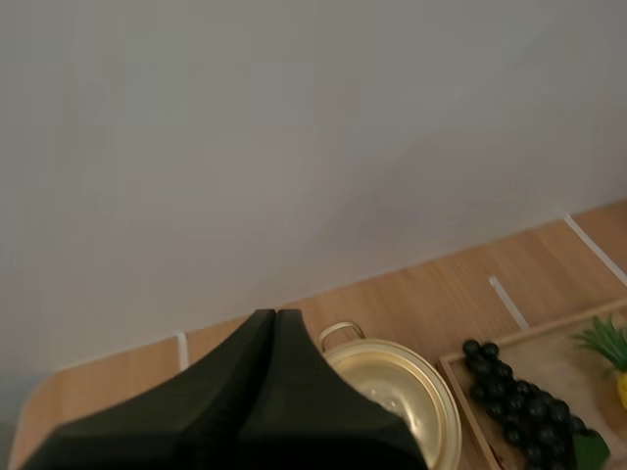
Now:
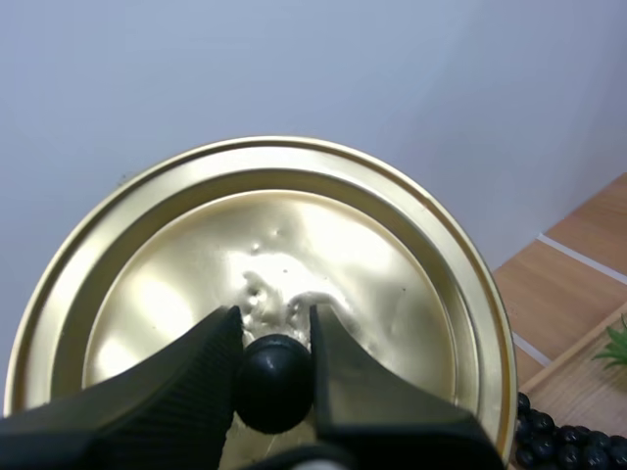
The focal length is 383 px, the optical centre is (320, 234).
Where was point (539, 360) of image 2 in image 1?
[518, 322]
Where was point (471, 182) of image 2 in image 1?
[530, 145]
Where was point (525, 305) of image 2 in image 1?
[526, 274]
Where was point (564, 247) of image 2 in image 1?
[585, 235]
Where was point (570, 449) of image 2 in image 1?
[518, 398]
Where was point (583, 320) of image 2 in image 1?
[572, 303]
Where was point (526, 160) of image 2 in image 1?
[592, 140]
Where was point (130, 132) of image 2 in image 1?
out of view
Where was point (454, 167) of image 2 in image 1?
[521, 125]
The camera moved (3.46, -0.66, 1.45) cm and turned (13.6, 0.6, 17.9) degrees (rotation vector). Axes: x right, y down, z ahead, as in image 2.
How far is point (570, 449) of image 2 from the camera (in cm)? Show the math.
In image 1: (518, 398)
Lens distortion: small
With the camera's turn undone = (518, 398) rotated by (-13.6, -0.6, -17.9) degrees = (597, 435)
Parallax in x = 597 - 570 = 27 px
Pixels from centre = 597 - 320 = 277 px
Depth = (focal length · move right - pixels from centre · move ahead) / parallax = (383 · 3.46 - 277 · 1.45) / 27 = (1325.18 - 401.65) / 27 = 923.53 / 27 = 34.2 cm
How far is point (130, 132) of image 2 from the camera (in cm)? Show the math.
In image 1: out of view, so can't triangulate
Estimated depth ≈ 25.4 cm
